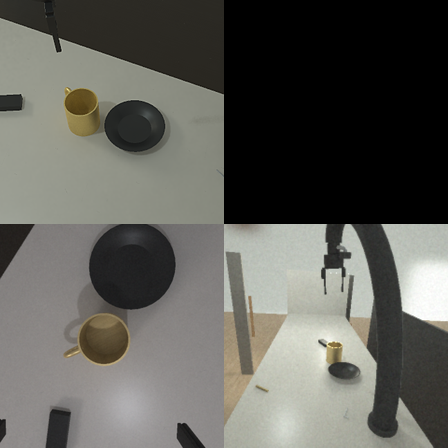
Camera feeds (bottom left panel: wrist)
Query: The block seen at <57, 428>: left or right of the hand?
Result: left
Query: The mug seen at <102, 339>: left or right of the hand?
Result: right
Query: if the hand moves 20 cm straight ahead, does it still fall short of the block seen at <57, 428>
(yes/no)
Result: yes
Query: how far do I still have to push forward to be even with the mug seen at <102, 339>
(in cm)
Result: 33.4 cm more.
